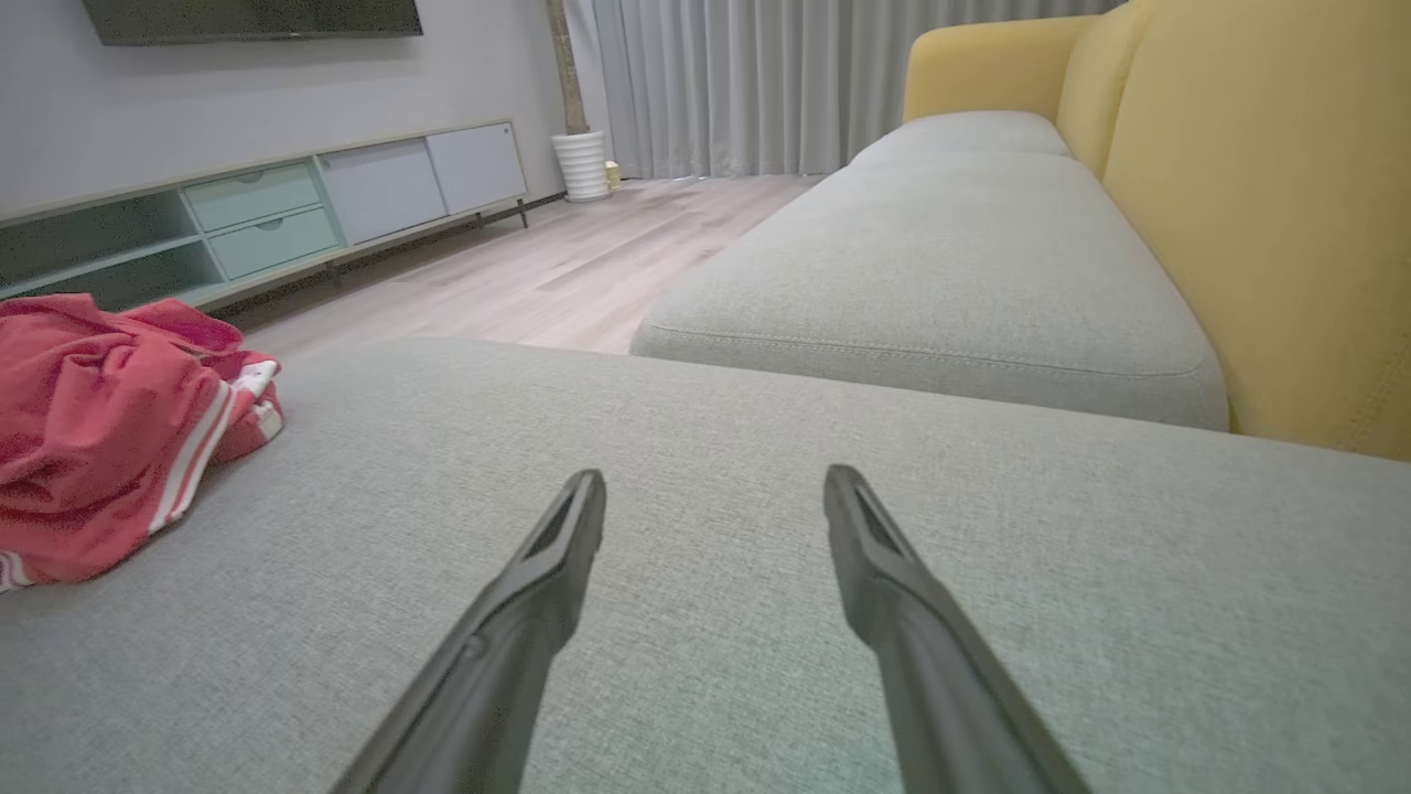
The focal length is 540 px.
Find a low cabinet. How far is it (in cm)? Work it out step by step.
Pixel: (276, 208)
Endpoints: (246, 164), (272, 286)
Apparent span = √((272 − 246)² + (286 − 164)²) = 125 px
Physical span ≈ 38.4 cm
Depth = focal length × physical span / apparent span = 540 × 38.4 / 125 = 165.9 cm
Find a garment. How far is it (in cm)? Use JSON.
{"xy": [98, 430], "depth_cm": 25.6}
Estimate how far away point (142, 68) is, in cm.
164.4
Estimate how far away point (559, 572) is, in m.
0.08
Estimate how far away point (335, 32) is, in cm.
209.9
